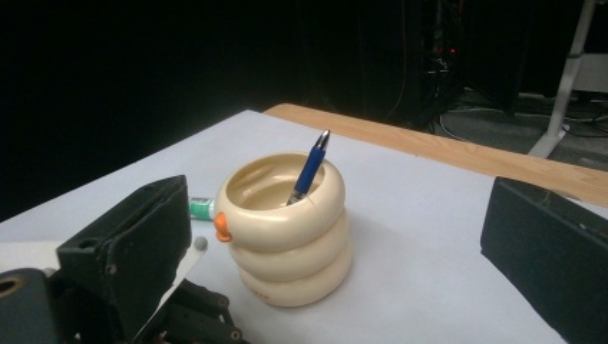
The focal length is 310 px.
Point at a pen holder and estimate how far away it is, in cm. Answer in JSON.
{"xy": [290, 247], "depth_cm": 21.4}
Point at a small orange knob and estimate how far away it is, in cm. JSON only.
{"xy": [222, 234], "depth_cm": 22.1}
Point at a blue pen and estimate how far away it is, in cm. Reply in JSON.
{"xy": [317, 152], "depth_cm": 23.7}
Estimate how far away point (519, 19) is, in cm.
132.8
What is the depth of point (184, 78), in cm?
108.5
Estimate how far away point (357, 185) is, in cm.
38.2
